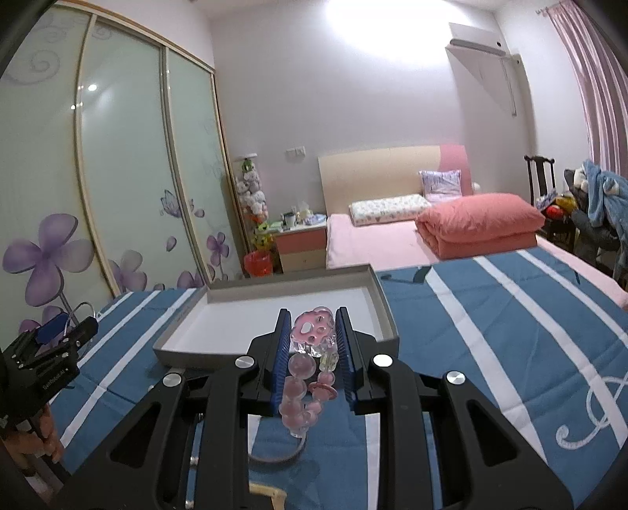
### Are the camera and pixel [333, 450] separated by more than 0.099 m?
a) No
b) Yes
b

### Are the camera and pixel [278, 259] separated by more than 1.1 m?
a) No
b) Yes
b

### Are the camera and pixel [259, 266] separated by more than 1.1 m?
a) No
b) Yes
b

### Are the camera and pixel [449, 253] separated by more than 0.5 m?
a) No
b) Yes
b

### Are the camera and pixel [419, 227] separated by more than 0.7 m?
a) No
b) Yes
b

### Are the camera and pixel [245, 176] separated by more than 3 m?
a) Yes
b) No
b

